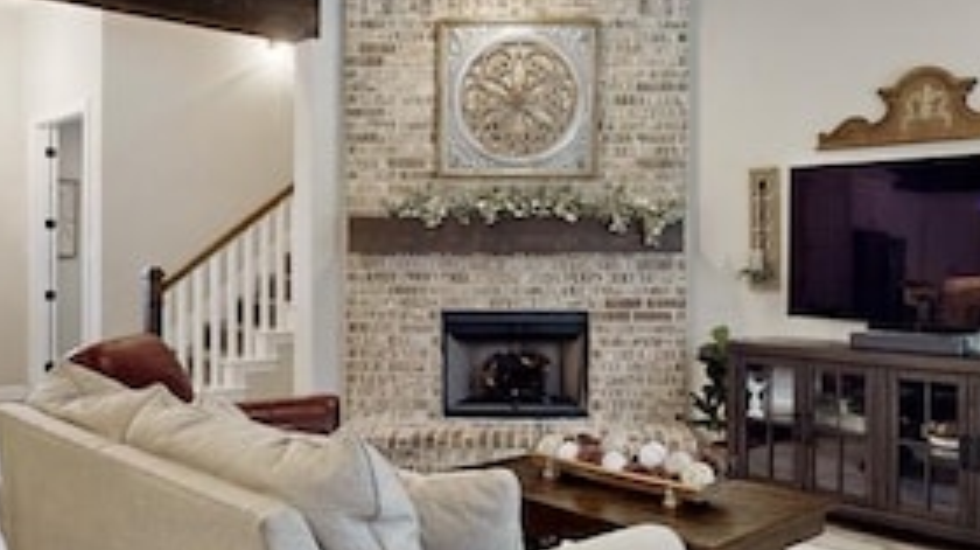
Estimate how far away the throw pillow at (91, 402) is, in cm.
241.3
